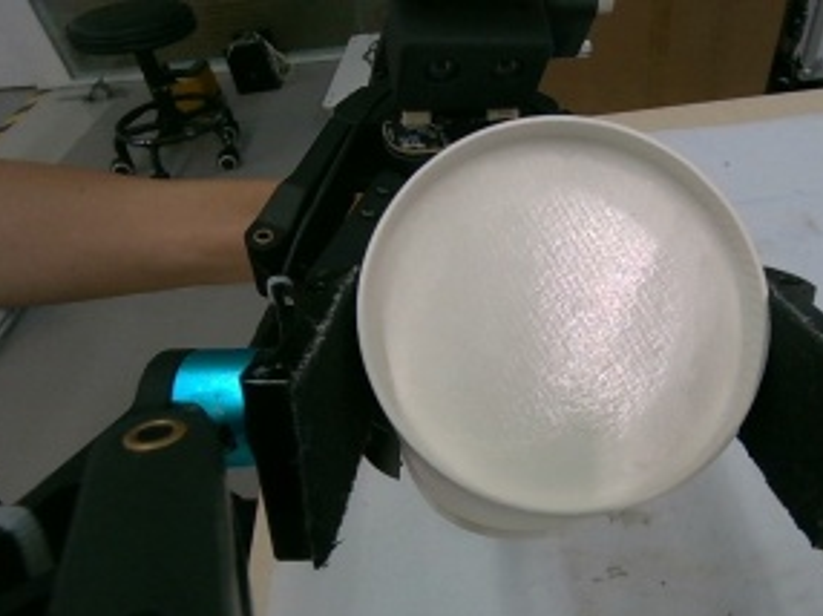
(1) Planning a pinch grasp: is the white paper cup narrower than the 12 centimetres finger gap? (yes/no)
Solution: Yes.
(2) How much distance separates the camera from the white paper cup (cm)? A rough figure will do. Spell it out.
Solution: Ten centimetres.
